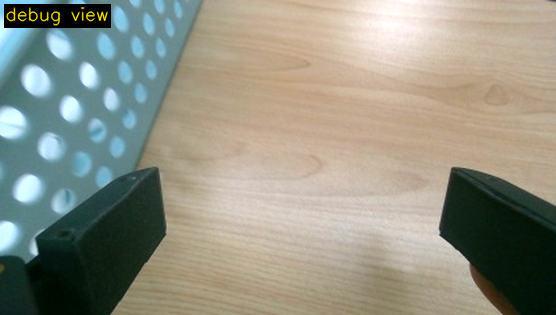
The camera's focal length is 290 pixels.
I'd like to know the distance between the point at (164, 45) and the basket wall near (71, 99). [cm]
7.1 cm.

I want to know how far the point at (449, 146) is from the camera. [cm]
14.5 cm.

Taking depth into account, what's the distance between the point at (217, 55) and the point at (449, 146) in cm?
14.3 cm.

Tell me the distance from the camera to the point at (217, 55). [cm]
17.9 cm.

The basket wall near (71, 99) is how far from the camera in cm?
9.8 cm.

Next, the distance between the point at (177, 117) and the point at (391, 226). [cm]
12.6 cm.

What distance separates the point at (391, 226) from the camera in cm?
13.2 cm.

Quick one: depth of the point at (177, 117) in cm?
16.2 cm.

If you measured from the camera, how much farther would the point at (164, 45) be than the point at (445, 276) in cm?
3.3 cm.

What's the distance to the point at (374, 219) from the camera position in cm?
13.3 cm.

